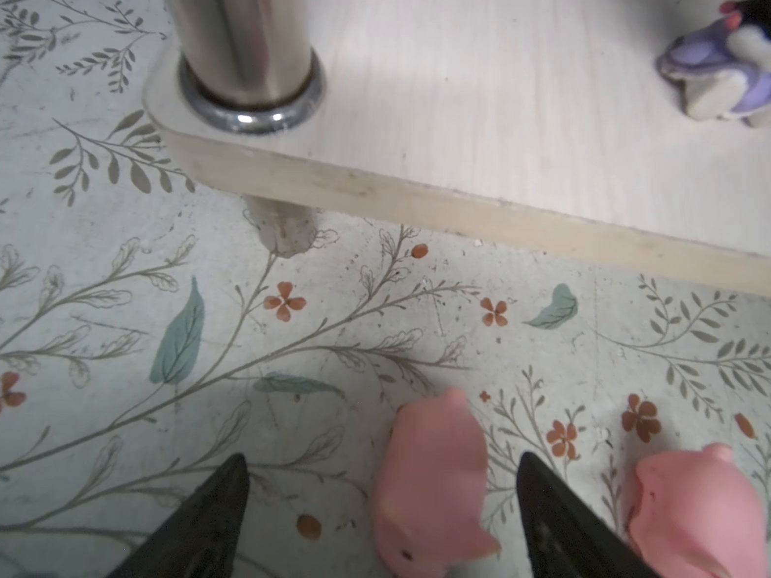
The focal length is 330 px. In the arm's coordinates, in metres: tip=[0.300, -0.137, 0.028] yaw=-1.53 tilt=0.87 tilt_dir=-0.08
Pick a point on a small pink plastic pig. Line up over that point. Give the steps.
Small pink plastic pig: at (428, 497)
Where the gripper would land: (379, 474)
Error right in the picture ≈ 0.013 m
Error up in the picture ≈ -0.005 m
Picture right, in the arm's axes = (cos(yaw), sin(yaw)) = (cos(-1.53), sin(-1.53)) = (0.041, -0.999)
Picture up, in the arm's axes = (-sin(yaw), cos(yaw)) = (0.999, 0.041)
Move = error right · picture right + error up · picture up = 0.013 · (0.041, -0.999) + (-0.005) · (0.999, 0.041) = (-0.004, -0.013) m
Goal = tip + move = (0.300, -0.137) + (-0.004, -0.013) = (0.296, -0.150) m
Distance to move = √((-0.004)² + (-0.013)²) = 0.014 m
Already lined up (within 0.02 m)? 0.014 < 0.02, so yes
